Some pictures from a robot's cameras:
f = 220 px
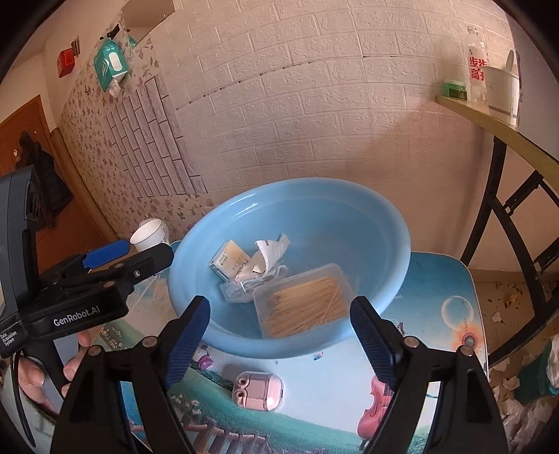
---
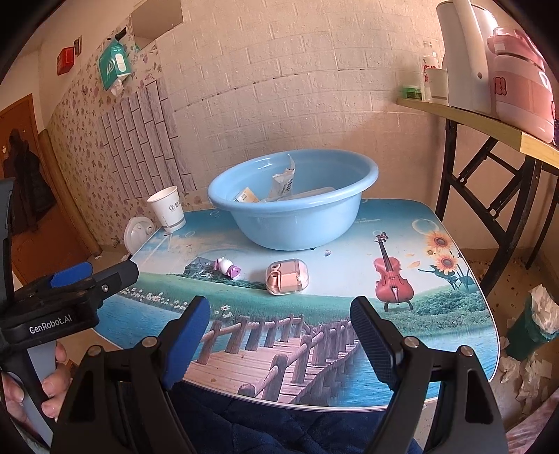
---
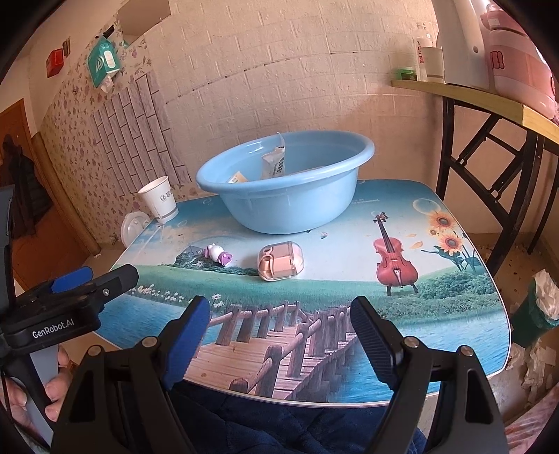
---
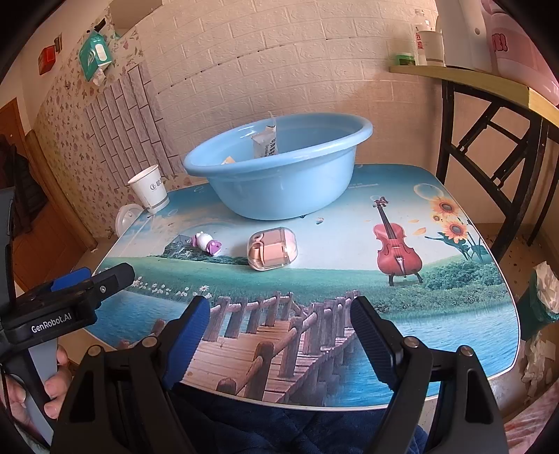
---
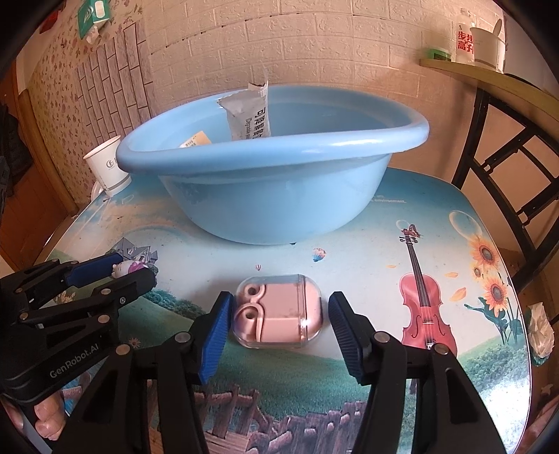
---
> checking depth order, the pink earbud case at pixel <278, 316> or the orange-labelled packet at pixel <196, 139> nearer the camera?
the pink earbud case
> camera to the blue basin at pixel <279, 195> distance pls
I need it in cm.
about 10.6 cm
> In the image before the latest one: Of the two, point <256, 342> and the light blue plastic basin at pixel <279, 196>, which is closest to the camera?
point <256, 342>
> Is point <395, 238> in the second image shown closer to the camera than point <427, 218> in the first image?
yes
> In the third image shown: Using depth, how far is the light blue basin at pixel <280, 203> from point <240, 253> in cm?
about 9.1 cm
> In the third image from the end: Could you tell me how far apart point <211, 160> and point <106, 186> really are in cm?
about 135.2 cm
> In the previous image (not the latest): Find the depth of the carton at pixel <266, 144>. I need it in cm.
about 22.6 cm
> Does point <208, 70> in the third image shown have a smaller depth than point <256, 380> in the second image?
no
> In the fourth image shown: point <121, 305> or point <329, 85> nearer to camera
point <121, 305>
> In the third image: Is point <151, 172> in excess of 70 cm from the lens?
yes
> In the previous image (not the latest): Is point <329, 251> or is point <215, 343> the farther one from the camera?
point <329, 251>
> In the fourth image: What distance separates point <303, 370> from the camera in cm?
about 12.9 cm
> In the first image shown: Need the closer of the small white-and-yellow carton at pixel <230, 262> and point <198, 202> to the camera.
the small white-and-yellow carton at pixel <230, 262>
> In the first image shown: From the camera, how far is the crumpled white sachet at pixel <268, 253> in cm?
about 24.6 cm
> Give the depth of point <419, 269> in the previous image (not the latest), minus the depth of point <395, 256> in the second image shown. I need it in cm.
-8.8 cm
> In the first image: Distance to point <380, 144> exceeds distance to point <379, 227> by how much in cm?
about 30.8 cm
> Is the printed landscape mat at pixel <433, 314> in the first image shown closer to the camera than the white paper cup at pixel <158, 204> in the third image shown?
yes
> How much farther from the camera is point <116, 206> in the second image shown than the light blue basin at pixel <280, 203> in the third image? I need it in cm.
98.2 cm
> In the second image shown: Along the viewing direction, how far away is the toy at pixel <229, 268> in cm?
about 27.3 cm
